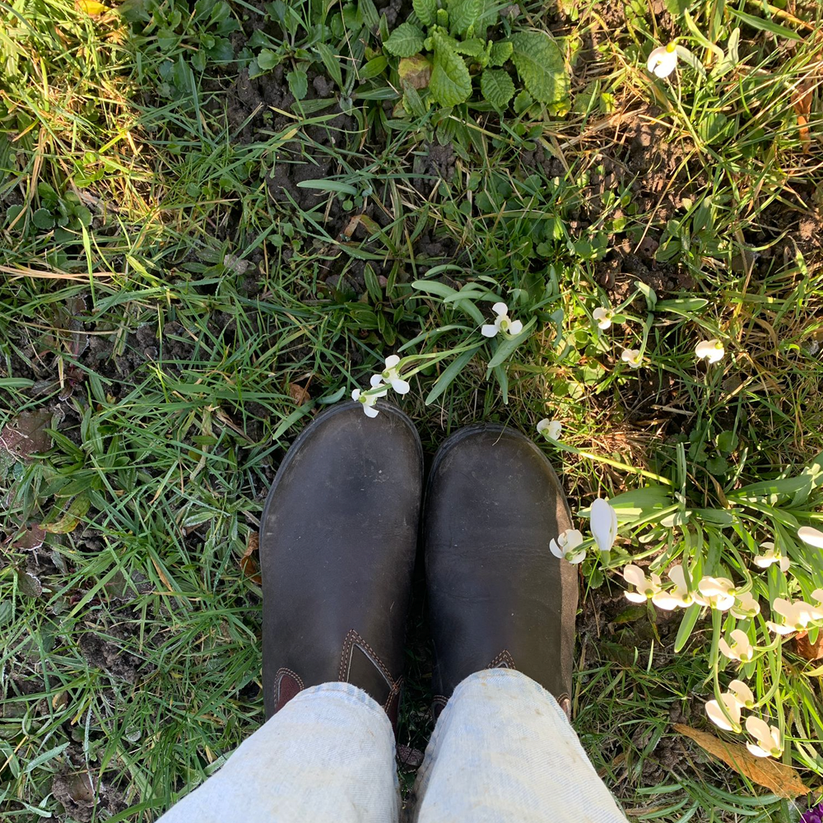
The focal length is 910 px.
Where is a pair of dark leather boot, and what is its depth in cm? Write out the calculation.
Pixel: (376, 550)
Opposite edges: (260, 550), (574, 567)
Apparent span = √((574 − 260)² + (567 − 550)²) = 314 px
Actual span ≈ 22.1 cm
Depth = focal length × actual span ÷ apparent span = 910 × 22.1 ÷ 314 = 64.0 cm
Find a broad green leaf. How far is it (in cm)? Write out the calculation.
Pixel: (448, 75)
Opposite edges: (439, 34), (455, 104)
Apparent span = √((455 − 439)² + (104 − 34)²) = 72 px
Actual span ≈ 4.8 cm
Depth = focal length × actual span ÷ apparent span = 910 × 4.8 ÷ 72 = 60.7 cm
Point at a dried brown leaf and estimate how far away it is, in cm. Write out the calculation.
Pixel: (750, 764)
Opposite edges: (674, 724), (807, 792)
Apparent span = √((807 − 674)² + (792 − 724)²) = 149 px
Actual span ≈ 10.4 cm
Depth = focal length × actual span ÷ apparent span = 910 × 10.4 ÷ 149 = 63.5 cm
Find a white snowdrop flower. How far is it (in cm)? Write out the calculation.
Pixel: (603, 524)
Opposite edges: (599, 497), (606, 550)
Apparent span = √((606 − 599)² + (550 − 497)²) = 53 px
Actual span ≈ 2.9 cm
Depth = focal length × actual span ÷ apparent span = 910 × 2.9 ÷ 53 = 49.8 cm
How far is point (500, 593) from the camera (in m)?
0.627
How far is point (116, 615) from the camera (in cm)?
67.0
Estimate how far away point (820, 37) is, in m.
0.616
